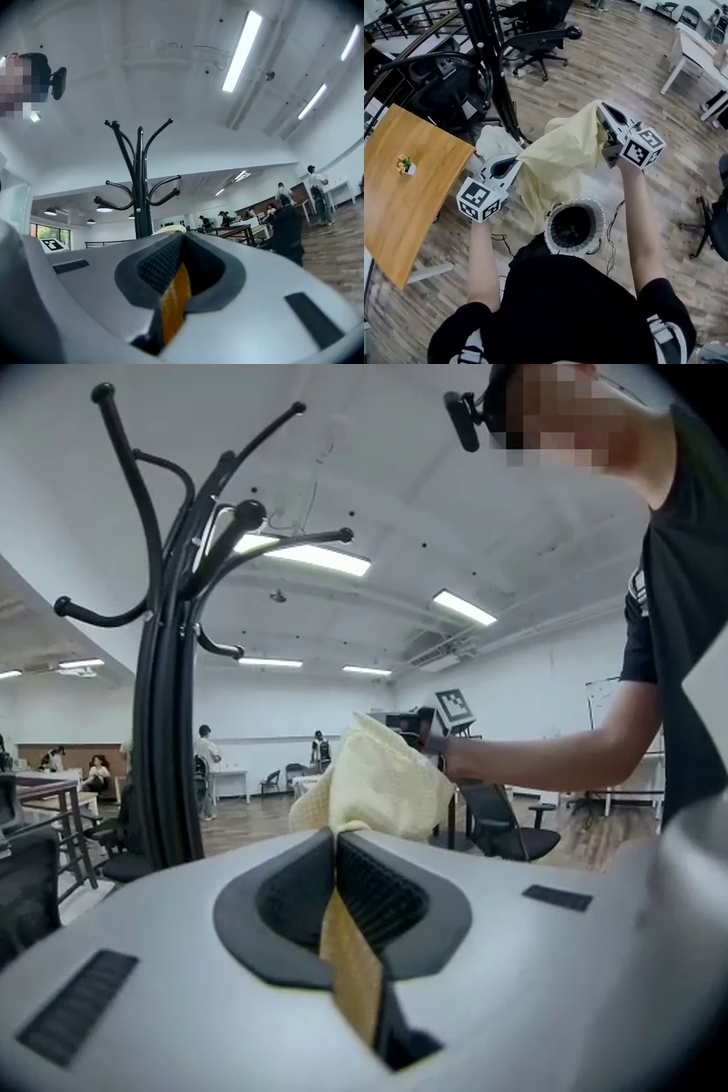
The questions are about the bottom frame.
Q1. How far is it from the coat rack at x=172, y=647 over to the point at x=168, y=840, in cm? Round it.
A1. roughly 17 centimetres

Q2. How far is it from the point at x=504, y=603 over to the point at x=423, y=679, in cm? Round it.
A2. roughly 266 centimetres

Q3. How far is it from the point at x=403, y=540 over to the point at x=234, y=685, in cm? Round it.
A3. roughly 434 centimetres

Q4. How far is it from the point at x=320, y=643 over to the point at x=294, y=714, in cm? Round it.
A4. roughly 184 centimetres

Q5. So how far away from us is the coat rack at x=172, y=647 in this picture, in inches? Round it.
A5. 5 inches.

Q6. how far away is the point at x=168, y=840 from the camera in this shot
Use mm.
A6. Around 120 millimetres.

